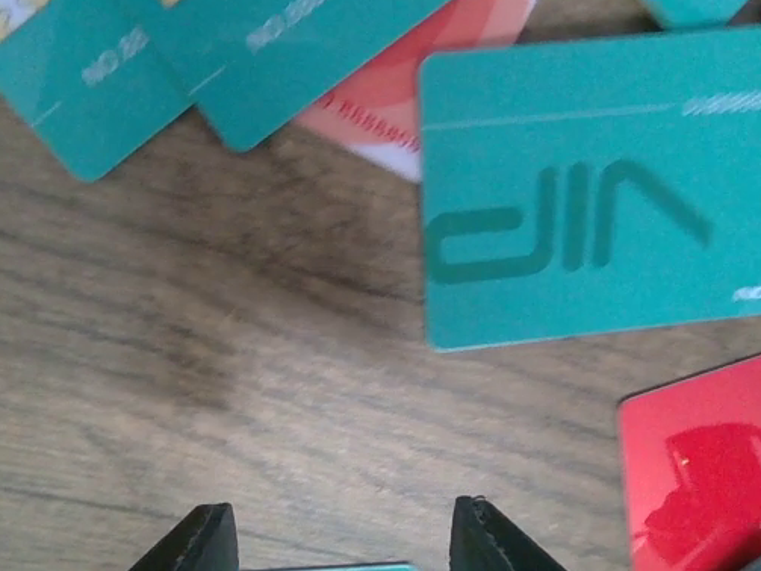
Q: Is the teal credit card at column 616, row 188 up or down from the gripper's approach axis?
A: Up
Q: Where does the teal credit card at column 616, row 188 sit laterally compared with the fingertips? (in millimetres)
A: Right by 50mm
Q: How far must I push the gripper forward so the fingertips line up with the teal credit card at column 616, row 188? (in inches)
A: About 1.5in
